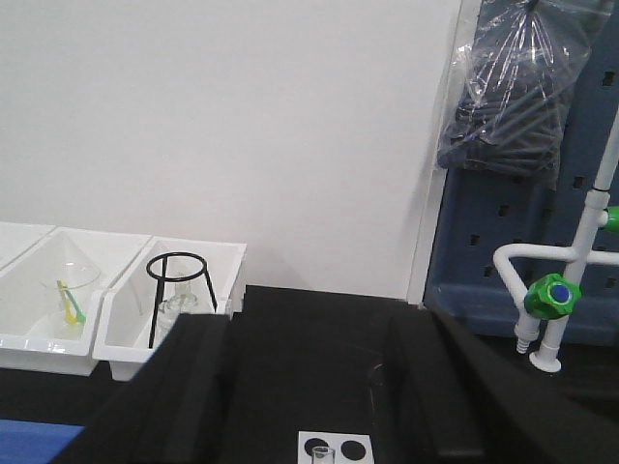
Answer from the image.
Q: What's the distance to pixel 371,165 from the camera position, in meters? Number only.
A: 0.782
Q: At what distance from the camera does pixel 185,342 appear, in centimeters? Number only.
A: 10.1
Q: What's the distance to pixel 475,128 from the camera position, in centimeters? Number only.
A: 66.2
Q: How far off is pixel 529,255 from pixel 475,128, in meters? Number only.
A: 0.188
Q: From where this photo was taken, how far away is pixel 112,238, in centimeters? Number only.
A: 78.4
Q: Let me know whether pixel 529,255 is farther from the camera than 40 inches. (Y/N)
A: N
